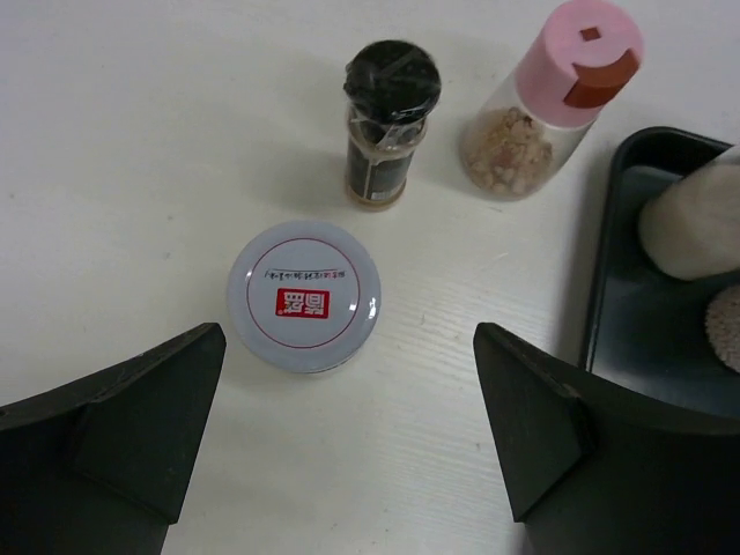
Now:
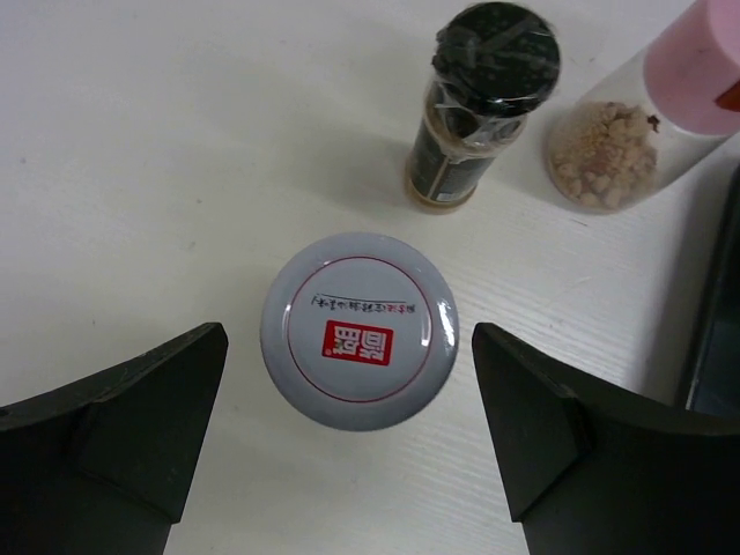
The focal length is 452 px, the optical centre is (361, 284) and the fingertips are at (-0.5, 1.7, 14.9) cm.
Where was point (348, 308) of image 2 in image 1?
[293, 278]
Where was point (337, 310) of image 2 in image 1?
[284, 280]
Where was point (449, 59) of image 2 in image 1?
[355, 85]
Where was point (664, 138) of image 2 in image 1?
[547, 133]
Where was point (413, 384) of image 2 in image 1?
[347, 330]
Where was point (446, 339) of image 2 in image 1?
[371, 295]
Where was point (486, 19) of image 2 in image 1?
[381, 53]
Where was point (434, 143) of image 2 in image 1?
[358, 151]
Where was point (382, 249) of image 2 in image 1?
[316, 231]
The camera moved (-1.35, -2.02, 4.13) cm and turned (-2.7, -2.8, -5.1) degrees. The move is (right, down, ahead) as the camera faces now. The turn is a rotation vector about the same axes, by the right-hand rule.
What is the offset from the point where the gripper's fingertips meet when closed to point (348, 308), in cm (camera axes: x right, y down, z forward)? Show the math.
Same point in image 1: (293, 278)
Lens distortion: small
Corrected for the turn = (293, 278) rotated by (2.7, 2.8, 5.1) degrees = (317, 252)
Parallax in y = 252 − 308 = -56 px
Pixels from centre = 252 − 284 = -32 px
Depth = (focal length × move down − pixels from centre × move ahead) ÷ parallax = (452 × (-2.02) − (-32) × 4.13) ÷ (-56) = (-913.04 − (-132.16)) ÷ (-56) = -780.88 ÷ (-56) = 13.9 cm
Right of the camera = (x − centre x) × depth ÷ focal length = (348 − 361) × 13.9 ÷ 452 = -0.4 cm
Down from the camera = (y − centre y) × depth ÷ focal length = (308 − 284) × 13.9 ÷ 452 = 0.7 cm
From the fingertips = (right, down, depth) − fingertips = (-0.4, 0.7, 13.9) − (-0.5, 1.7, 14.9) = (0.1, -1.0, -1.0) cm
Is that point where the fingertips would close? maybe
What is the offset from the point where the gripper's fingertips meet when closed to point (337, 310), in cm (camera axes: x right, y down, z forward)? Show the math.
Same point in image 1: (284, 280)
Lens distortion: small
Corrected for the turn = (284, 280) rotated by (2.7, 2.8, 5.1) degrees = (308, 253)
Parallax in y = 253 − 310 = -57 px
Pixels from centre = 253 − 284 = -31 px
Depth = (focal length × move down − pixels from centre × move ahead) ÷ parallax = (452 × (-2.02) − (-31) × 4.13) ÷ (-57) = (-913.04 − (-128.03)) ÷ (-57) = -785.01 ÷ (-57) = 13.8 cm
Right of the camera = (x − centre x) × depth ÷ focal length = (337 − 361) × 13.8 ÷ 452 = -0.7 cm
Down from the camera = (y − centre y) × depth ÷ focal length = (310 − 284) × 13.8 ÷ 452 = 0.8 cm
From the fingertips = (right, down, depth) − fingertips = (-0.7, 0.8, 13.8) − (-0.5, 1.7, 14.9) = (-0.2, -0.9, -1.1) cm
Is that point where the fingertips would close? maybe
